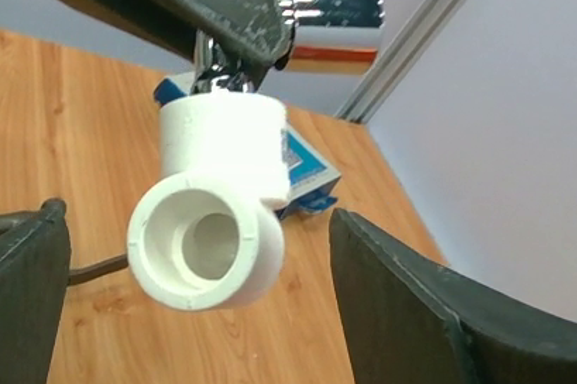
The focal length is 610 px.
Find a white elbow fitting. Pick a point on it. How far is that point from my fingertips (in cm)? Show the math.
Where the fingertips would meet: pixel (181, 229), depth ≈ 14.9 cm
White elbow fitting: pixel (205, 230), depth ≈ 16.0 cm
Forward = object depth - fingertip depth = 16.0 - 14.9 = 1.1 cm
Right of the fingertips ≈ 0.6 cm
Down from the fingertips ≈ 0.2 cm
Total distance = √(forward² + right² + down²) = √(1.1² + 0.6² + 0.2²) = 1.3 cm
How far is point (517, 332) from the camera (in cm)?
7.5
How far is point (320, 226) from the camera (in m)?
0.629
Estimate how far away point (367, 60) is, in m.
0.184
